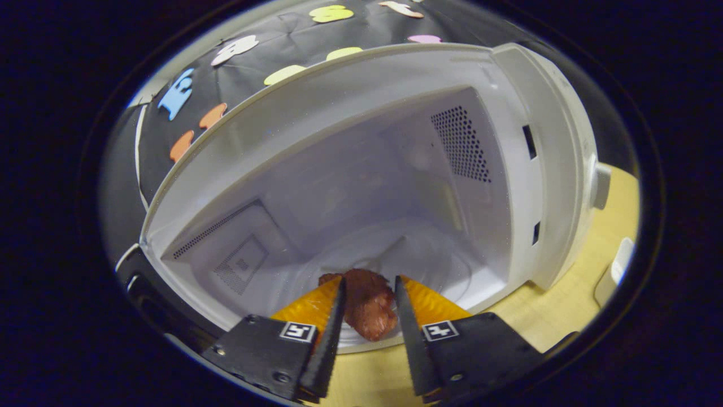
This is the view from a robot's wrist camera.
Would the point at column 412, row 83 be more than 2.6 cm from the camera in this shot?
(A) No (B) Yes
B
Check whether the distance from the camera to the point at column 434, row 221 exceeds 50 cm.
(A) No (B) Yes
A
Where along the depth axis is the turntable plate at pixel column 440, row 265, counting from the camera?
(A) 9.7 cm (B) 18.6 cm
B
